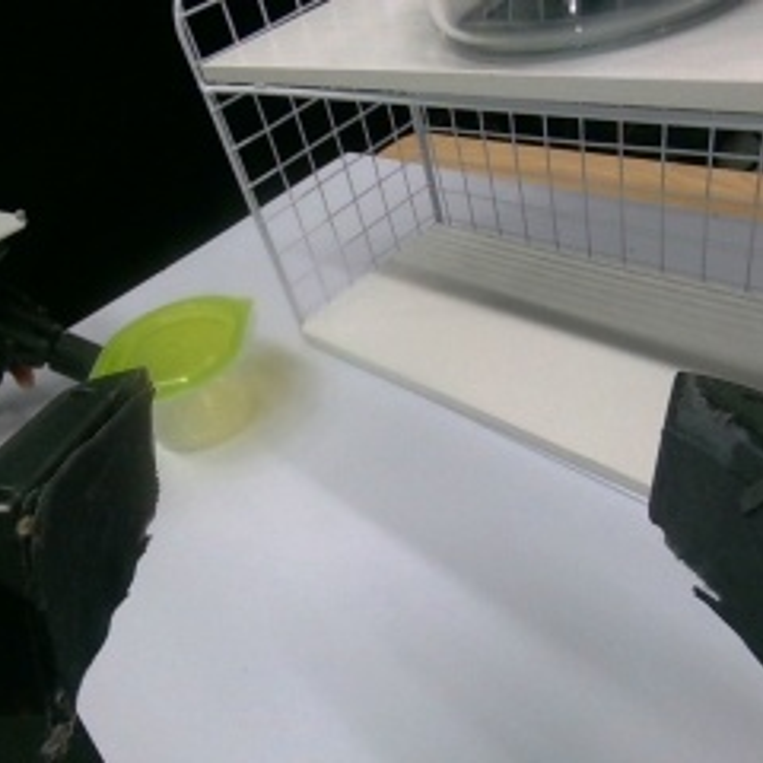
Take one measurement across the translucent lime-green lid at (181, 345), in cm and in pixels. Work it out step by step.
Actual span ≈ 10.8 cm
Endpoints: (93, 375), (250, 323)
Span in the image = √((250 − 93)² + (375 − 323)²) = 165 px
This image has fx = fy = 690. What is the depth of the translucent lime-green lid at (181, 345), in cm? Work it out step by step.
Distance from the camera = focal length × actual span ÷ span in the image = 690 × 10.8 ÷ 165 = 45.2 cm
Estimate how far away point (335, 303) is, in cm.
50.8
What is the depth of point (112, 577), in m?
0.081
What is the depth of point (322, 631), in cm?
32.4
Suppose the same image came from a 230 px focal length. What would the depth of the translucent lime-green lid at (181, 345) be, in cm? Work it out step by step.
Distance from the camera = focal length × actual span ÷ span in the image = 230 × 10.8 ÷ 165 = 15.1 cm
